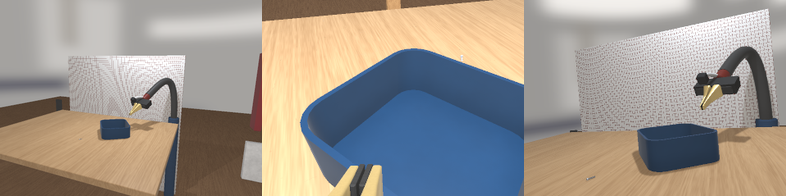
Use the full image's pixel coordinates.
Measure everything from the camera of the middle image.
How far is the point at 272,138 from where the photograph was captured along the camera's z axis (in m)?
0.26

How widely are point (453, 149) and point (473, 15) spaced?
45.7 centimetres

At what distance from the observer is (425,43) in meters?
0.44

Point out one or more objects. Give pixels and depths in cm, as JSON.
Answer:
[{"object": "bin", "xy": [443, 151], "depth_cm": 22.9}]

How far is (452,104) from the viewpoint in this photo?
0.940 feet

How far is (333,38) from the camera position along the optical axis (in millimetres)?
457

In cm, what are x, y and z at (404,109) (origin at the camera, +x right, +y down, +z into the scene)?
(1.7, 1.6, 28.3)

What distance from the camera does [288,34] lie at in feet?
1.55

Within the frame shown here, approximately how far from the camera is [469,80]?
0.25 m

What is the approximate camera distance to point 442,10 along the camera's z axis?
583 mm

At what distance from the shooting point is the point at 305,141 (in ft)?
0.83

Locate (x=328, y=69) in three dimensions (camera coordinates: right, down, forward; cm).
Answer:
(-10.4, -4.7, 36.9)
